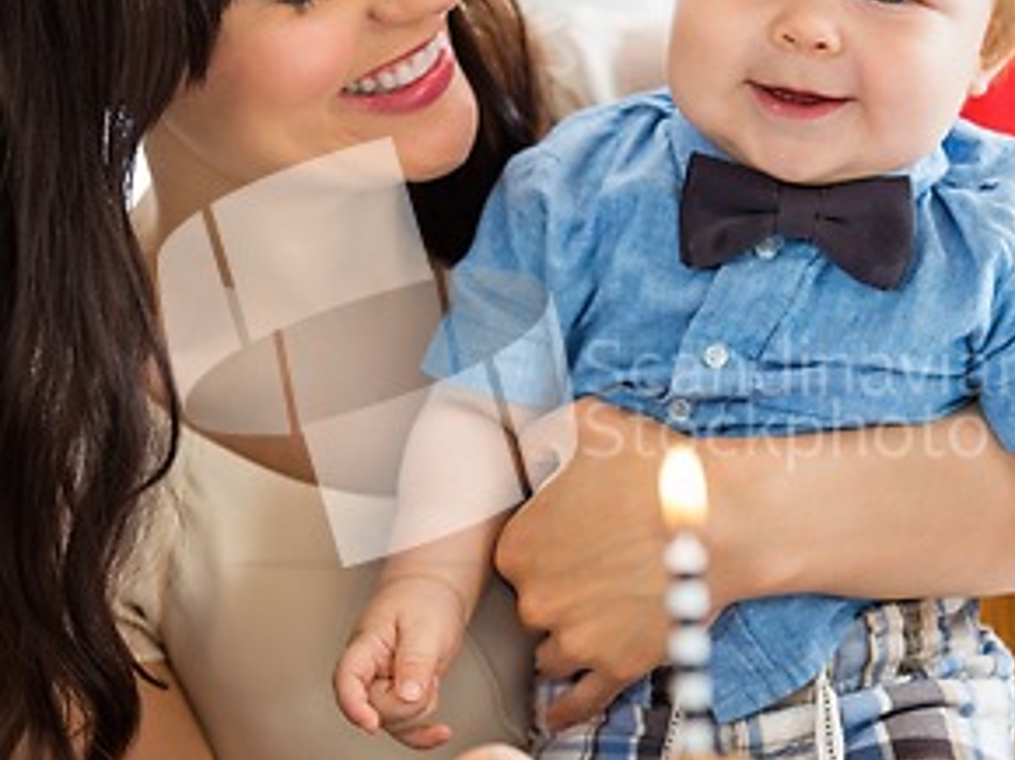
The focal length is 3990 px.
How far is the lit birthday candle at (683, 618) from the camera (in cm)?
97.9
